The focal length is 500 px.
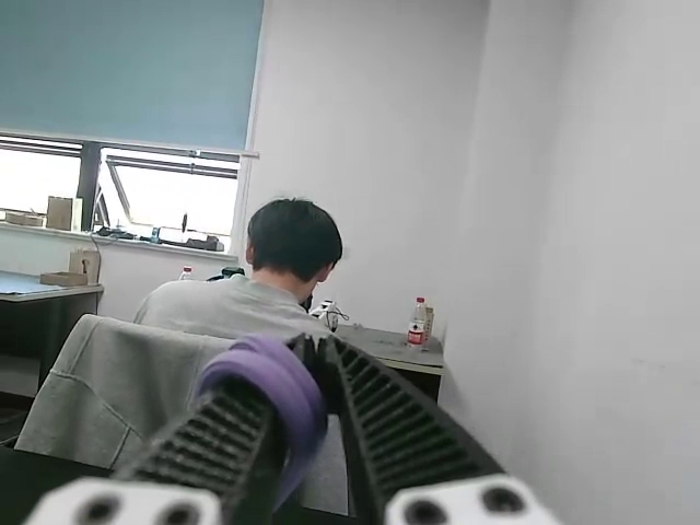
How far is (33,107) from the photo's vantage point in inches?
96.09

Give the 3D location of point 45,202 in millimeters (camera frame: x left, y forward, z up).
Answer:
(1467, 2452, 272)

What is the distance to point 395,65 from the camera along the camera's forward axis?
7.080ft

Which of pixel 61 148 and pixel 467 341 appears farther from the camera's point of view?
pixel 61 148

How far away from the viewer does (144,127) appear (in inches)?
92.78

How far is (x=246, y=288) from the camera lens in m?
0.993

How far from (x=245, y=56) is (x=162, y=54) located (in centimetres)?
40.8

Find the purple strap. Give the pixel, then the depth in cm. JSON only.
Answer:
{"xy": [275, 387], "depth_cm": 10.7}

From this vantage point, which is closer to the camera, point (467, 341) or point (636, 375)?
point (636, 375)

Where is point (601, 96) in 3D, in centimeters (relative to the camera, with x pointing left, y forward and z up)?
(-74.5, 143.3, 46.5)

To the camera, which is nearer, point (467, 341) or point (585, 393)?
point (585, 393)

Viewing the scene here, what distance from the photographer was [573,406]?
1.255 m

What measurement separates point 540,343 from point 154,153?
188.8 cm

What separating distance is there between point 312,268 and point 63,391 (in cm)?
49.6

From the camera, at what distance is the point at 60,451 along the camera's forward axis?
0.787m

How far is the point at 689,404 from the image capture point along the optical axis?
0.794m

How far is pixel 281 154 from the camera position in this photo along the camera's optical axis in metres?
2.255

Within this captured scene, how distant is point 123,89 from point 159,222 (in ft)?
2.148
